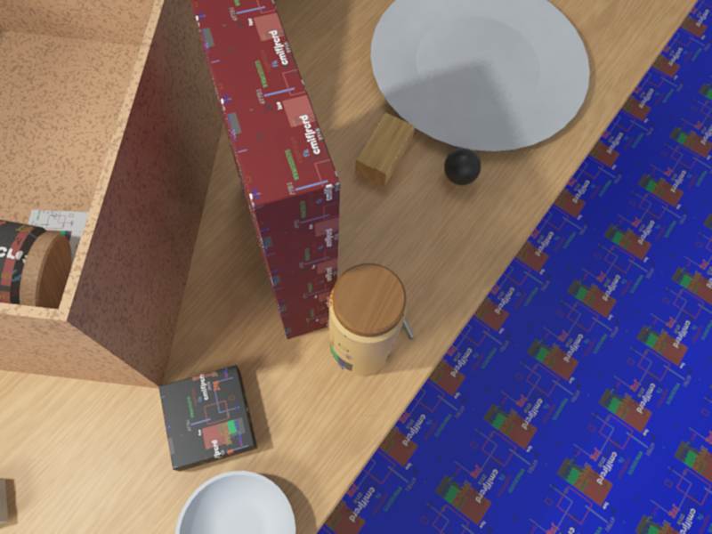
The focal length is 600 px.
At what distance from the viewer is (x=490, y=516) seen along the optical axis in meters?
1.140

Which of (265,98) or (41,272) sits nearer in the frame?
(265,98)

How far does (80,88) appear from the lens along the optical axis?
0.681 m

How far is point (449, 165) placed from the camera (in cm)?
63.0

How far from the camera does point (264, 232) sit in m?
0.358

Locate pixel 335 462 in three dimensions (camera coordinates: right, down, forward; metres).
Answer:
(-0.018, 0.178, 0.542)

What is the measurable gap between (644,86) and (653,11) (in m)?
0.873

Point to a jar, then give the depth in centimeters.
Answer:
[33, 265], 48.6 centimeters

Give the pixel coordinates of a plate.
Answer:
(481, 69)

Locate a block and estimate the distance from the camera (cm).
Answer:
[384, 149], 63.9 cm

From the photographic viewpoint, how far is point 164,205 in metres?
0.508

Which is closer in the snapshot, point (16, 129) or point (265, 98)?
point (265, 98)

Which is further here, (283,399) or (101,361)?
(283,399)

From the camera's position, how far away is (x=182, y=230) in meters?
0.569

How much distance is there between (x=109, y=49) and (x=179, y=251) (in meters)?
0.305

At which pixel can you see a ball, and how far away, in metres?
(462, 166), 0.623 metres

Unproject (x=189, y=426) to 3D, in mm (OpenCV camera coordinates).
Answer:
(-146, 140, 523)

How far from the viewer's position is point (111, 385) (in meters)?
0.560

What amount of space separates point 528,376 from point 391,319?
2.920 ft

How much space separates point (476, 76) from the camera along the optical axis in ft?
2.327

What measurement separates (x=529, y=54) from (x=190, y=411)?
562mm
